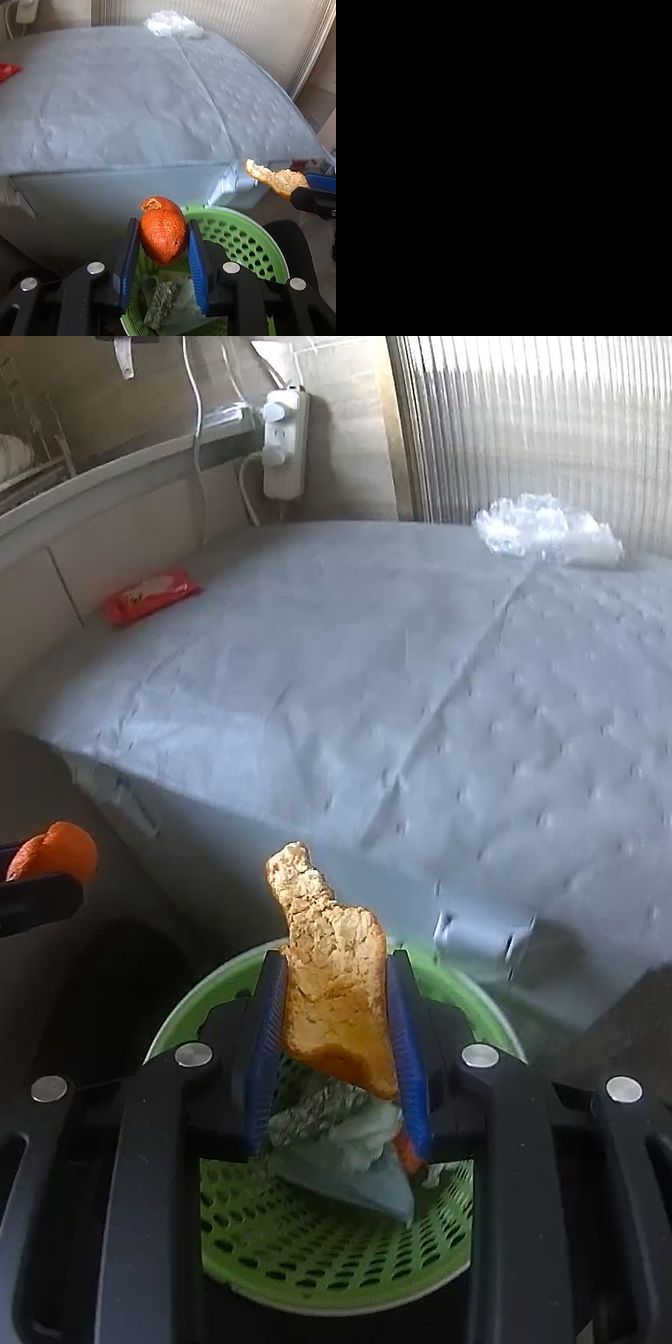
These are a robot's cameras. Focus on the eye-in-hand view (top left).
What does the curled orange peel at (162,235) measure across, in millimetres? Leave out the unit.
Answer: 25
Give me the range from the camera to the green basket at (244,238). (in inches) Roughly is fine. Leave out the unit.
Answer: 15
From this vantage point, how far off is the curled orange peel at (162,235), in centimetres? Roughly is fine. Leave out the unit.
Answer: 11
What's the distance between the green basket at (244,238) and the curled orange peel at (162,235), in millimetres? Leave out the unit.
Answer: 314
